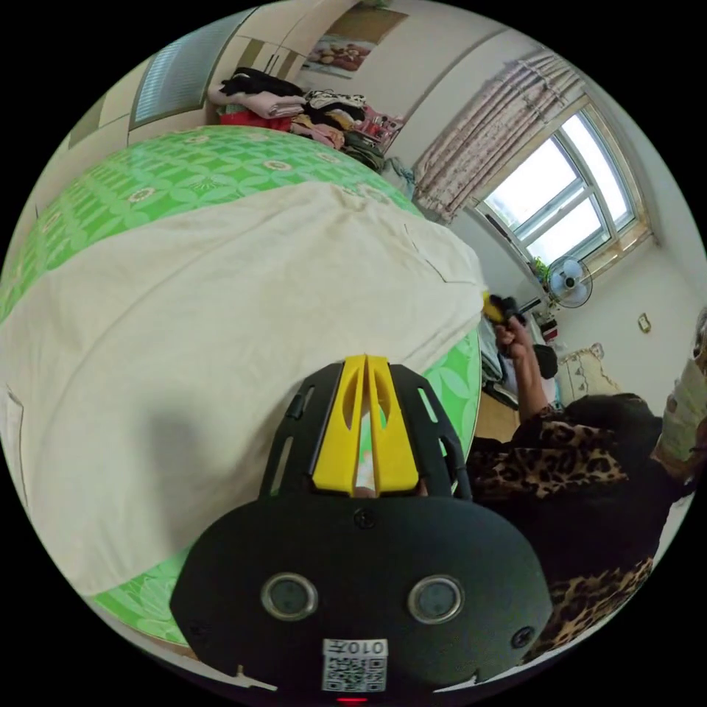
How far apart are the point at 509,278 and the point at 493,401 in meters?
2.057

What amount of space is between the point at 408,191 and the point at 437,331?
1.864m

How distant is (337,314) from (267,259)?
0.103 metres

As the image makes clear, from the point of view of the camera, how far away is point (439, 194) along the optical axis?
1436 millimetres

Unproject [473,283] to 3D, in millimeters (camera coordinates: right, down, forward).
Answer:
(280, -184, 424)

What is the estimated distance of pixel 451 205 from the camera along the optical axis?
5.039ft

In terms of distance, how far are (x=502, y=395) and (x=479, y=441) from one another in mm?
686

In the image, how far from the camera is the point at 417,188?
1.471m

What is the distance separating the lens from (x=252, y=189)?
25.9 centimetres

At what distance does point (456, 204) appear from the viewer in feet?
4.941

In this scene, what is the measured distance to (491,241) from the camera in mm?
1835

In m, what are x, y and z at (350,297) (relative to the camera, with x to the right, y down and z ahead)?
(-0.006, -0.074, 0.235)

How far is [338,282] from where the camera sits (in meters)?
0.235

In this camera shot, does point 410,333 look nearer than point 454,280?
Yes

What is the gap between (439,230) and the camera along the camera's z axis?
42.6 centimetres

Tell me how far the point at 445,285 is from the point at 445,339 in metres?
0.121

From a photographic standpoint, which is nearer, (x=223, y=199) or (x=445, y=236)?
(x=223, y=199)

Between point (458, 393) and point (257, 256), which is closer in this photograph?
point (257, 256)

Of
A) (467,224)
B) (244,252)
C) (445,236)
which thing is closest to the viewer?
(244,252)

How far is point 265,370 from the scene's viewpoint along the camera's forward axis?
167mm

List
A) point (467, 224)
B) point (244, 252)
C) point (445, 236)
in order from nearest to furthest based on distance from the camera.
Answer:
point (244, 252) → point (445, 236) → point (467, 224)

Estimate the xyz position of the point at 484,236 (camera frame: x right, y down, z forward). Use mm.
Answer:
(1447, -1406, 1810)

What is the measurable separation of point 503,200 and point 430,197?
1219mm
